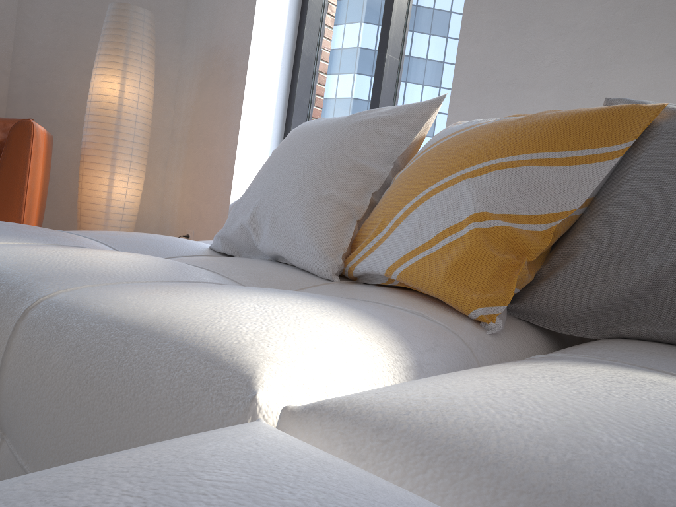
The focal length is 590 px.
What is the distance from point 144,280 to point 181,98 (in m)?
3.03

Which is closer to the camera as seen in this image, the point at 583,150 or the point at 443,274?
the point at 443,274

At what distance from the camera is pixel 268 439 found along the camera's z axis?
0.30 metres

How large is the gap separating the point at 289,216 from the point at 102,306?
0.63m

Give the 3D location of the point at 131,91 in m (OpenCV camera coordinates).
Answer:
(-1.11, -0.87, 3.14)

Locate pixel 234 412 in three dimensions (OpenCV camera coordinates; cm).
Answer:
(-8, 12, 45)

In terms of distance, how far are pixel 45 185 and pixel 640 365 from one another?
300 cm

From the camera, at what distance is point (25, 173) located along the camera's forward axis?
2.47 m

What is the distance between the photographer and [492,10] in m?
2.32

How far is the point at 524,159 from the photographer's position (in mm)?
978

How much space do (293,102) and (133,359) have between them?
3.09 metres

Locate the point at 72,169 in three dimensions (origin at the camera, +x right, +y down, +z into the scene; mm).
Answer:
(-1644, -517, 3623)

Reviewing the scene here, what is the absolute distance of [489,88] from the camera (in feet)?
7.58

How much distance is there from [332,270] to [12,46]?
335 cm

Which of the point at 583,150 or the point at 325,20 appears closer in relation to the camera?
the point at 583,150

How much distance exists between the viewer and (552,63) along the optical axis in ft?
7.07

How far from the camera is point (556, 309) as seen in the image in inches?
36.1

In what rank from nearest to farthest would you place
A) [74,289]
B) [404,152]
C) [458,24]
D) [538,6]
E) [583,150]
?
1. [74,289]
2. [583,150]
3. [404,152]
4. [538,6]
5. [458,24]

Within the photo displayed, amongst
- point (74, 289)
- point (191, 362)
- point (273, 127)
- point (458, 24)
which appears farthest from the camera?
point (273, 127)

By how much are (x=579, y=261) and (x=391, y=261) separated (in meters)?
0.30

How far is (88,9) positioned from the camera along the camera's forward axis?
11.7ft

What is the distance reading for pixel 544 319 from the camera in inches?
37.2
